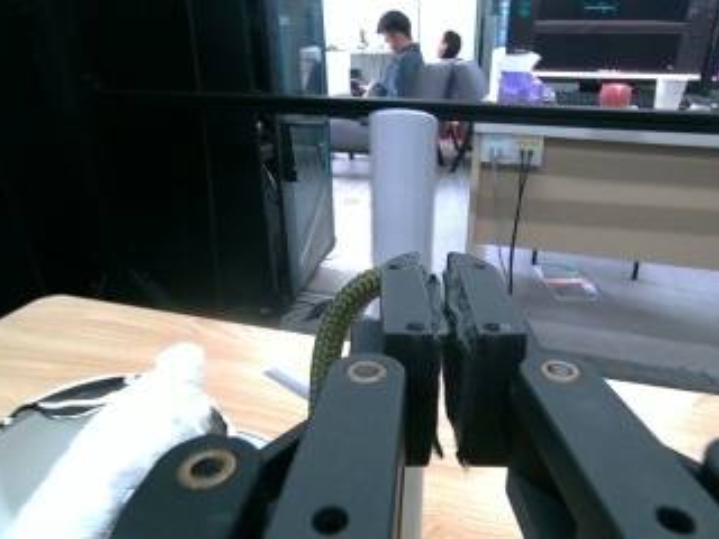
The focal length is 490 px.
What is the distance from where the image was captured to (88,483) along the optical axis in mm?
185

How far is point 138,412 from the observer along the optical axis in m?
0.21

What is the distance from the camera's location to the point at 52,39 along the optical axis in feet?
3.99

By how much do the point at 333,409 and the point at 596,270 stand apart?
2.23m

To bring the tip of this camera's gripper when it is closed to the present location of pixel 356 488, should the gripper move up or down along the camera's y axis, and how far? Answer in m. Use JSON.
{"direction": "down", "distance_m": 0.016}

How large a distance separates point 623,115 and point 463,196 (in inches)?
80.45

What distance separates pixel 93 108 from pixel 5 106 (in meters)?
0.20

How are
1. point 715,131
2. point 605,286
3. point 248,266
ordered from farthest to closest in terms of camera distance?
point 605,286, point 248,266, point 715,131

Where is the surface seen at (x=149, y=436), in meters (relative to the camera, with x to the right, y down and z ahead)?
(-0.085, 0.068, 0.204)

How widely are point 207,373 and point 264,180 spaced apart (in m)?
1.06

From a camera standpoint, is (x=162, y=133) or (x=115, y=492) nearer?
(x=115, y=492)

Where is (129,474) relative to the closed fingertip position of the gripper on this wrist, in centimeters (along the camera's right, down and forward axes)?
(-10.4, 7.2, 8.0)

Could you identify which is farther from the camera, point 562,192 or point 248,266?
point 248,266

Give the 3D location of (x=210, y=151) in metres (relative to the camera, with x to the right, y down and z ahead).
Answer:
(-0.415, -0.331, 1.398)

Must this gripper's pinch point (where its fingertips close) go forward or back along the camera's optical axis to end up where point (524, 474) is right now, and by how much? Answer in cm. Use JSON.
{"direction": "back", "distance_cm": 3.8}

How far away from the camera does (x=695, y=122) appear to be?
873 millimetres

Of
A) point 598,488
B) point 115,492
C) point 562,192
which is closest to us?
point 598,488

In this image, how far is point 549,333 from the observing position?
162.5 cm

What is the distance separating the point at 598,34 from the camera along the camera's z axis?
1410 mm

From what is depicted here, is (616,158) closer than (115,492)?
No

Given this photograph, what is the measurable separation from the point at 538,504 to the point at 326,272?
78.24 inches

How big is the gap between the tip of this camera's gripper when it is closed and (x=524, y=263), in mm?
2119

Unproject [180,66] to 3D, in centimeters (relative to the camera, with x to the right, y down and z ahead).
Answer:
(-44.7, -51.4, 126.0)

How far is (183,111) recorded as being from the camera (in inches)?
51.68

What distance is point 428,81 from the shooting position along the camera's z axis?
3117mm

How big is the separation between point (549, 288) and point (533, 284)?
0.221 ft

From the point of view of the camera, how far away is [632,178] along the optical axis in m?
1.28
